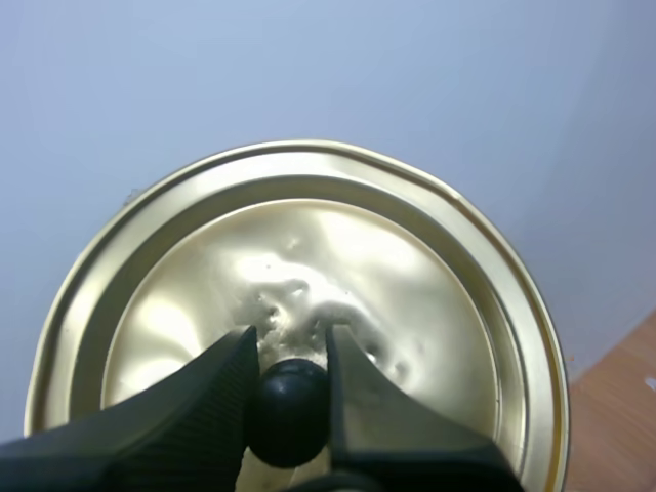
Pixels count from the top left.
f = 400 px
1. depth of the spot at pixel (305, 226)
Its depth is about 14.2 cm.
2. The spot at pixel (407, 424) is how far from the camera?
The depth is 6.2 cm.
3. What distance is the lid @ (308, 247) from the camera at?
Around 14.1 cm.
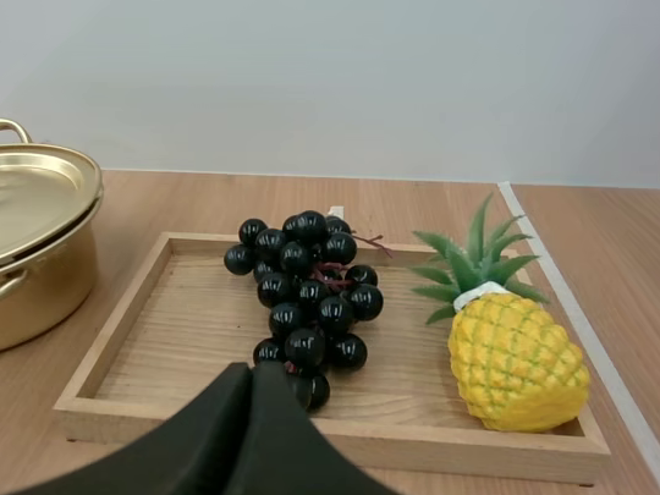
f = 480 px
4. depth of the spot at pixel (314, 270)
Its depth is about 28.6 cm.
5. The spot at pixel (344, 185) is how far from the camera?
The depth is 47.1 cm.
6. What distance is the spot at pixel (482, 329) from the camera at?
Around 22.7 cm.
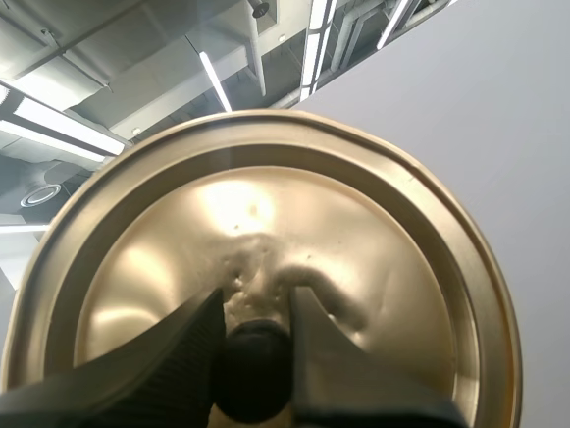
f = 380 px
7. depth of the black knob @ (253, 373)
Its depth is about 11.6 cm.
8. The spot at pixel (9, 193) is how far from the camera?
The depth is 261.0 cm.
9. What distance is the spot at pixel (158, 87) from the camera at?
Around 282.6 cm.
